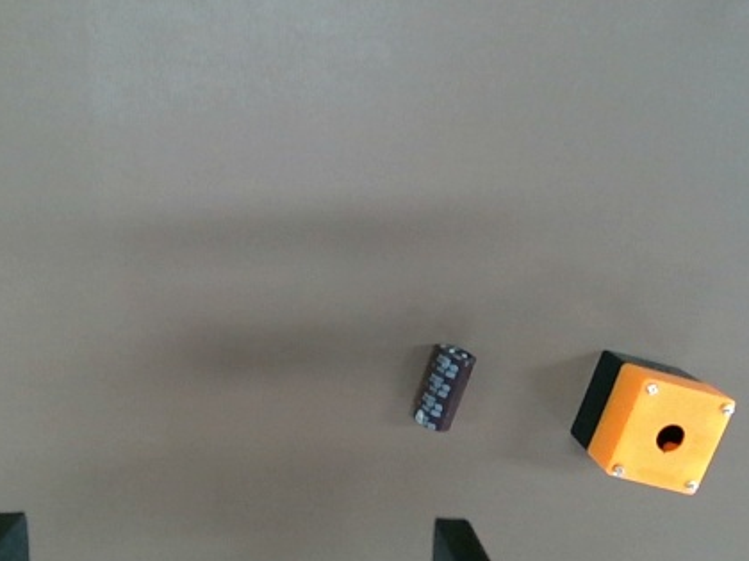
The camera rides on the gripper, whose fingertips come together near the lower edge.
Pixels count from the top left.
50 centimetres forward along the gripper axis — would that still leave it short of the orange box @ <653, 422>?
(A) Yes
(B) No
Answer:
B
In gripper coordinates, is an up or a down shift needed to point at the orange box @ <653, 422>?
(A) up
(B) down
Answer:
B
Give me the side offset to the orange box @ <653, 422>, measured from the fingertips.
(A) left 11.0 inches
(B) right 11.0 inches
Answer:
B
